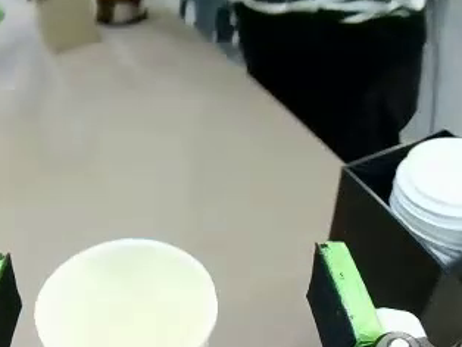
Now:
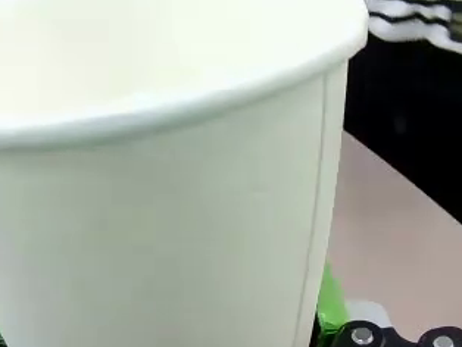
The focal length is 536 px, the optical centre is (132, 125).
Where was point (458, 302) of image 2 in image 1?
[302, 180]
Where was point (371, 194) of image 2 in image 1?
[260, 117]
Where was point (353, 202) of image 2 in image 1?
[247, 120]
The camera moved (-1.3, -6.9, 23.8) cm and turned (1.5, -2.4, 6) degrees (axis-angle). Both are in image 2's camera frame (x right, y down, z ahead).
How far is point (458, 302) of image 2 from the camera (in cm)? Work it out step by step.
Same point in image 1: (302, 180)
Lens distortion: too large to triangulate
Depth by eye ≈ 30.9 cm
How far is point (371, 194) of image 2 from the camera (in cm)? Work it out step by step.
Same point in image 1: (260, 117)
Lens distortion: too large to triangulate
Depth by eye ≈ 41.9 cm
